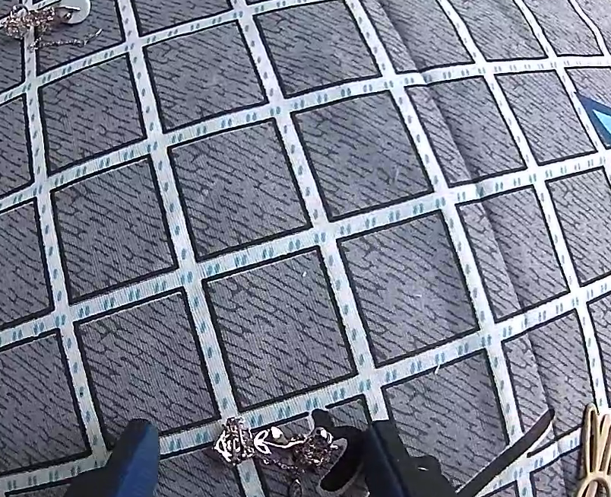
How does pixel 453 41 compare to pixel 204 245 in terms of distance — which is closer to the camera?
pixel 204 245

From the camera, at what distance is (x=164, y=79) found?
147 millimetres

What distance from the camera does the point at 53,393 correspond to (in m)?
0.119

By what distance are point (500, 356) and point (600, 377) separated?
4.5 cm

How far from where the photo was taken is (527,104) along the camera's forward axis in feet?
0.525

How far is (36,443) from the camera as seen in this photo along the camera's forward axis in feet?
0.375

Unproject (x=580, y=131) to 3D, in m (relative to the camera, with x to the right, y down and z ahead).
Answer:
(0.109, -0.049, 0.160)

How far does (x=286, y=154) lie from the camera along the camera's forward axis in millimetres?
144

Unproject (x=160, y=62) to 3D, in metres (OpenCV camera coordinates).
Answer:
(-0.048, -0.066, 0.148)

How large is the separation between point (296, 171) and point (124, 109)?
2.40 inches

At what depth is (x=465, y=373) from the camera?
0.132m

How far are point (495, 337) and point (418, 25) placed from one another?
11.6 centimetres

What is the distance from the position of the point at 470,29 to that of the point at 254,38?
0.085 m

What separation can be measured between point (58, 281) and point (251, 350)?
62 millimetres

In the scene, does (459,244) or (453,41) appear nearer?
(459,244)

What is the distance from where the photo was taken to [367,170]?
0.145 m

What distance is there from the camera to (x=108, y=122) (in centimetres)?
14.2

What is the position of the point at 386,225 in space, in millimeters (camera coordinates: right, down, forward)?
(25, -7, 141)

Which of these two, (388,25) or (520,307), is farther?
(388,25)

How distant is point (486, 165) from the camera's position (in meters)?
0.150

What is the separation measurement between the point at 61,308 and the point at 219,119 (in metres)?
0.076
